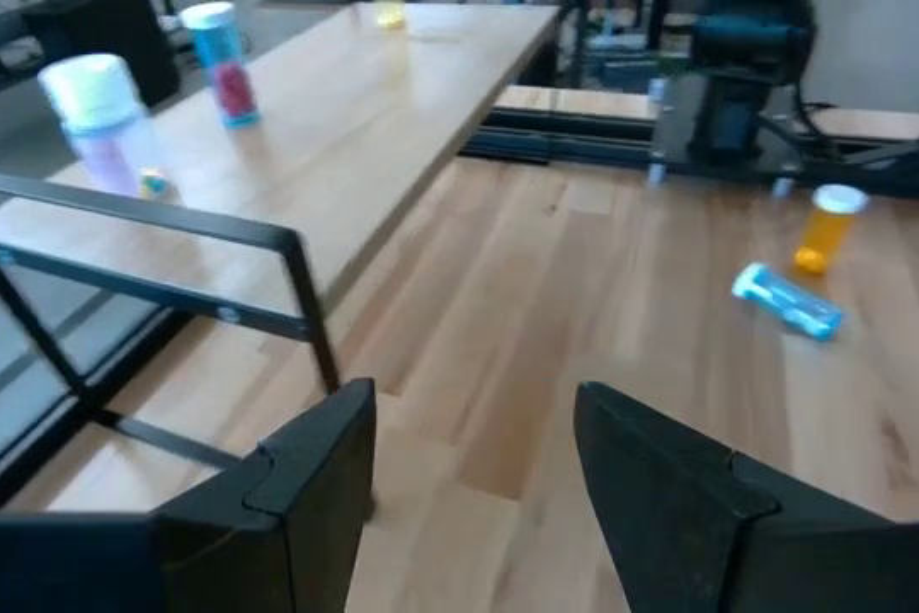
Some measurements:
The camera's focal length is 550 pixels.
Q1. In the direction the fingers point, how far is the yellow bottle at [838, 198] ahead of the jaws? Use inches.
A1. Still 11.0 in.

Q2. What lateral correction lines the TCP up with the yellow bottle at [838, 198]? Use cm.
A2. Roughly 26.1 cm right.

